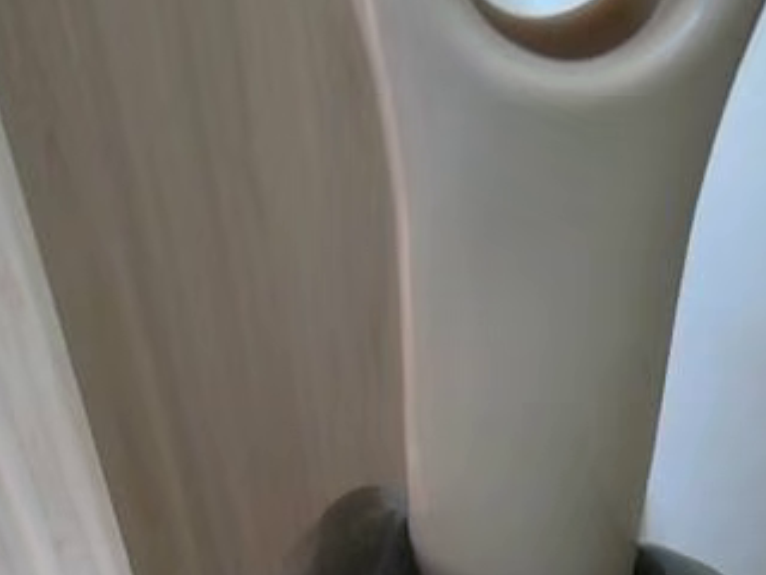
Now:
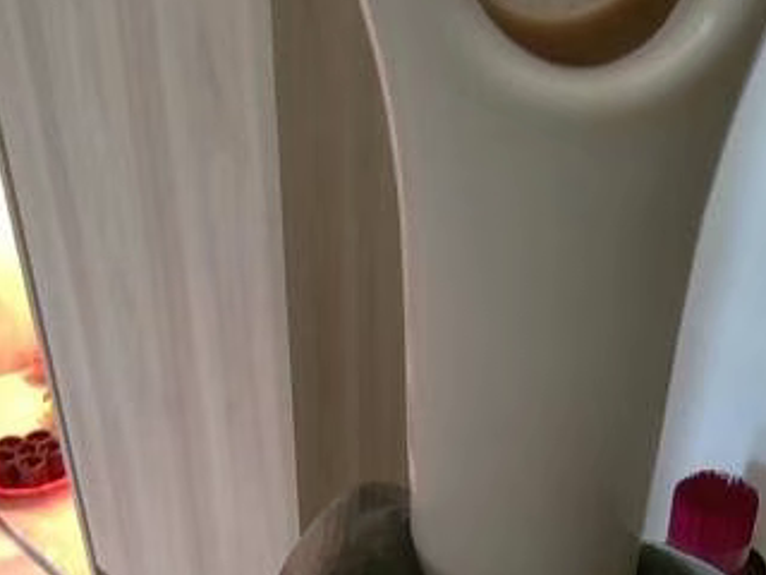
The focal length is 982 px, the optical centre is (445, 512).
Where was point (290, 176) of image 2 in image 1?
[70, 316]
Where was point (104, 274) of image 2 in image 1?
out of view
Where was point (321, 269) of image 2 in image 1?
[122, 397]
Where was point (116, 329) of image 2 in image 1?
out of view
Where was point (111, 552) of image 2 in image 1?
out of view
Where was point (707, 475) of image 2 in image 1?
hidden
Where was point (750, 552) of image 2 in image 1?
hidden
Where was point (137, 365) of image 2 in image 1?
out of view
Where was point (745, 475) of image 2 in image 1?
hidden
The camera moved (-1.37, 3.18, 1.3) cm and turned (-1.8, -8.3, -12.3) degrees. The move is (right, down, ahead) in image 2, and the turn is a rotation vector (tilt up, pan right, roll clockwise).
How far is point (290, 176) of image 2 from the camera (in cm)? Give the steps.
In image 1: (70, 316)
Lens distortion: small
With the camera's turn undone = (70, 316) rotated by (1.8, 8.3, 12.3) degrees = (273, 234)
Disparity in y = 234 − 176 = 58 px
Pixels from centre = 234 − 512 = -278 px
Depth = (focal length × move down − pixels from centre × move ahead) ÷ disparity = (982 × 3.18 − (-278) × 1.3) ÷ 58 = (3122.76 − (-361.4)) ÷ 58 = 3484.16 ÷ 58 = 60.1 cm
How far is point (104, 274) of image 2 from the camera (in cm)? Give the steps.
In image 1: out of view, so can't triangulate
Depth ≈ 82.1 cm
